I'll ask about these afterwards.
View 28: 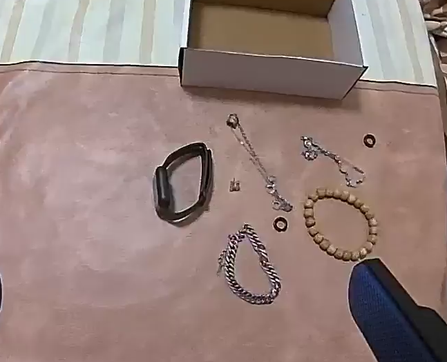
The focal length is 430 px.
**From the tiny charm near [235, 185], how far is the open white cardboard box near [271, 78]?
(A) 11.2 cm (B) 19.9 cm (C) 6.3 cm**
(A) 11.2 cm

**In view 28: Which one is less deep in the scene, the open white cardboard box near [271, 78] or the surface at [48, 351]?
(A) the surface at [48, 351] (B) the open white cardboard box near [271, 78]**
(A) the surface at [48, 351]

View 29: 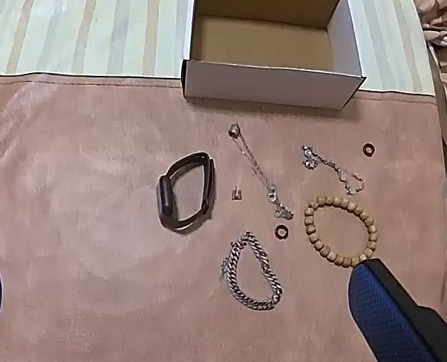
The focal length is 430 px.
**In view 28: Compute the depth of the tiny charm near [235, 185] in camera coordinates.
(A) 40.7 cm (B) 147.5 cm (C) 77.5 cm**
(A) 40.7 cm

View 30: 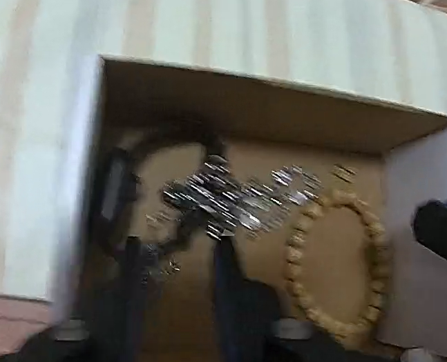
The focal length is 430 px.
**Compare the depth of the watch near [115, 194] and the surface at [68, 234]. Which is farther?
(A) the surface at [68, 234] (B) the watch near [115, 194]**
(B) the watch near [115, 194]

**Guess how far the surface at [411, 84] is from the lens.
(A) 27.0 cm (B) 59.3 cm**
(A) 27.0 cm

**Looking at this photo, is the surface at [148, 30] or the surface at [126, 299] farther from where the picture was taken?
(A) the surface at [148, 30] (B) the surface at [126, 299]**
(A) the surface at [148, 30]

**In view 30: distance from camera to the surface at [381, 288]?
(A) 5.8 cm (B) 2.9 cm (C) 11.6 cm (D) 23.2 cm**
(D) 23.2 cm

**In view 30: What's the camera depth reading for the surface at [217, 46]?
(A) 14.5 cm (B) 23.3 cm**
(B) 23.3 cm

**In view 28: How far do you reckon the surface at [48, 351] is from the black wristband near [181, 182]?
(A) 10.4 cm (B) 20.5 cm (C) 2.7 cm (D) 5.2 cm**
(B) 20.5 cm

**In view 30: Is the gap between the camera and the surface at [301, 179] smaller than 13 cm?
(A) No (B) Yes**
(A) No

